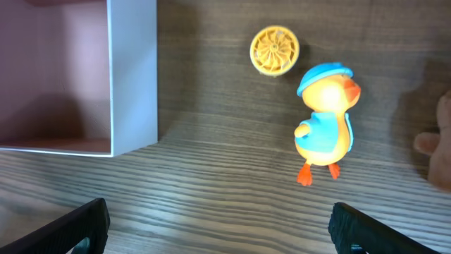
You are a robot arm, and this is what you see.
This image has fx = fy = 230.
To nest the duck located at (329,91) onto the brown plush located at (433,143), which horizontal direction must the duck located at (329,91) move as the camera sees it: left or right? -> right
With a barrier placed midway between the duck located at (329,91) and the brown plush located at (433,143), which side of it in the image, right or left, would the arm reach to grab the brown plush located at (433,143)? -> right
